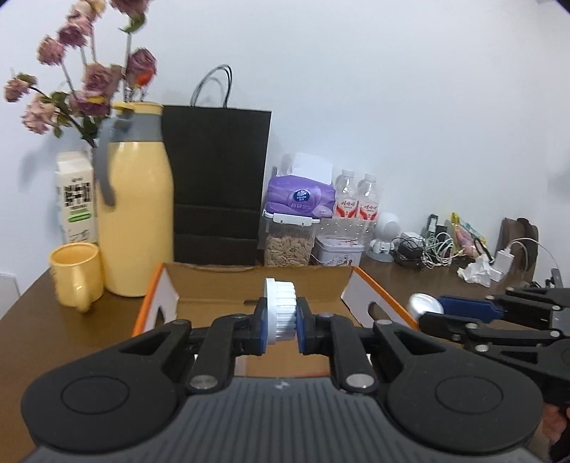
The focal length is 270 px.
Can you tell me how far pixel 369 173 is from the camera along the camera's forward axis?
693 mm

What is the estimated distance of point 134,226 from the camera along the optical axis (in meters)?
0.36

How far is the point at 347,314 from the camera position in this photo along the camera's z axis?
43.2 centimetres

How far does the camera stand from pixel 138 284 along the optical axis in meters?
0.39

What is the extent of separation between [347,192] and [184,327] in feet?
2.08

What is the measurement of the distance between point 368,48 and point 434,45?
0.908ft

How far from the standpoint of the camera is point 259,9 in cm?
49.1

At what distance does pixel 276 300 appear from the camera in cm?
12.4

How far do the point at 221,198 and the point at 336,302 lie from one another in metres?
0.30

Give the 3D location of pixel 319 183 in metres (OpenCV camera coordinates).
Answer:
(0.071, -0.098, 0.539)

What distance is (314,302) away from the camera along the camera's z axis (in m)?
0.46

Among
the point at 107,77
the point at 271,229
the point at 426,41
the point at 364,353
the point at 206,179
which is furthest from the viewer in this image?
the point at 426,41

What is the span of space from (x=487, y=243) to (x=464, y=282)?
0.49m

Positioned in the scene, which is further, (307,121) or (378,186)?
(378,186)

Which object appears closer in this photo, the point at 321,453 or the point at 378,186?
the point at 321,453

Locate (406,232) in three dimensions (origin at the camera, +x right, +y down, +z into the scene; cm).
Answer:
(36.8, 0.0, 75.4)

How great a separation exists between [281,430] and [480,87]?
1.12 m

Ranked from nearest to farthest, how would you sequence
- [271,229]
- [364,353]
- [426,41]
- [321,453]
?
[321,453], [364,353], [271,229], [426,41]

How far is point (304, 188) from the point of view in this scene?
0.53m

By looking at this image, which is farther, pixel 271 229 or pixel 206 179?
pixel 271 229

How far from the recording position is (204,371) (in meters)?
0.06

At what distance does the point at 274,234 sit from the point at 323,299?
0.17m

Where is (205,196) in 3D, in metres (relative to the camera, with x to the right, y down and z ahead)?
(-0.158, -0.070, 0.517)
